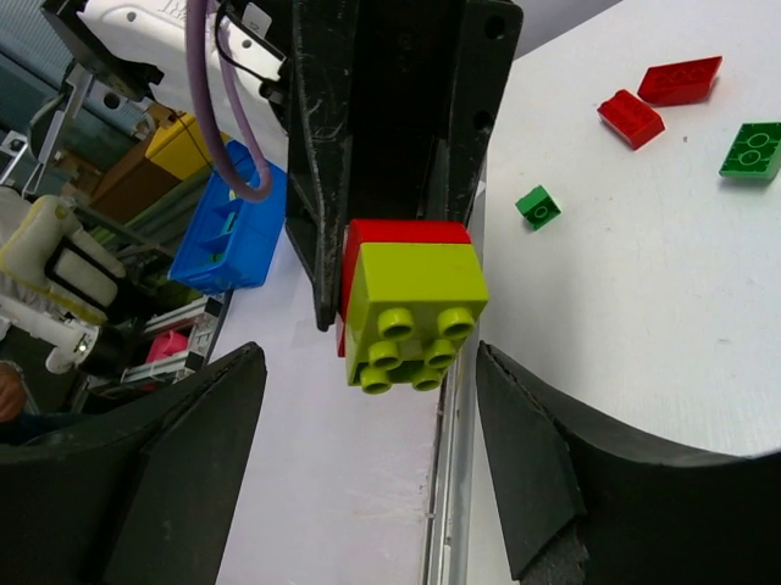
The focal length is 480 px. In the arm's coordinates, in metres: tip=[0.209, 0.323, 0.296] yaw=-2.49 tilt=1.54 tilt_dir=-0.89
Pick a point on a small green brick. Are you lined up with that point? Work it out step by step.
Small green brick: pixel (538, 206)
Where the gripper would land if lowered vertically: (370, 352)
Gap right in the image ≈ 0.001 m
Gap up in the image ≈ 0.286 m
Image right, in the arm's axes = (cos(yaw), sin(yaw)) = (cos(-2.49), sin(-2.49)) = (-0.795, -0.606)
Image up, in the arm's axes = (-sin(yaw), cos(yaw)) = (0.606, -0.795)
Move = gap right * image right + gap up * image up = 0.001 * (-0.795, -0.606) + 0.286 * (0.606, -0.795) = (0.173, -0.228) m
Target = tip + move = (0.209, 0.323) + (0.173, -0.228) = (0.382, 0.095) m
Length of the move = sqrt(0.173^2 + (-0.228)^2) = 0.286 m
Lined up (within 0.02 m)? 0.286 >= 0.02, so no
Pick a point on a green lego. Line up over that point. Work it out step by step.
Green lego: pixel (754, 152)
Where the gripper would land if lowered vertically: (370, 352)
Gap right in the image ≈ 0.169 m
Gap up in the image ≈ 0.235 m
Image right, in the arm's axes = (cos(yaw), sin(yaw)) = (cos(-2.49), sin(-2.49)) = (-0.795, -0.606)
Image up, in the arm's axes = (-sin(yaw), cos(yaw)) = (0.606, -0.795)
Move = gap right * image right + gap up * image up = 0.169 * (-0.795, -0.606) + 0.235 * (0.606, -0.795) = (0.008, -0.289) m
Target = tip + move = (0.209, 0.323) + (0.008, -0.289) = (0.217, 0.034) m
Length of the move = sqrt(0.008^2 + (-0.289)^2) = 0.289 m
Lined up to begin with (within 0.02 m)? 0.289 >= 0.02, so no
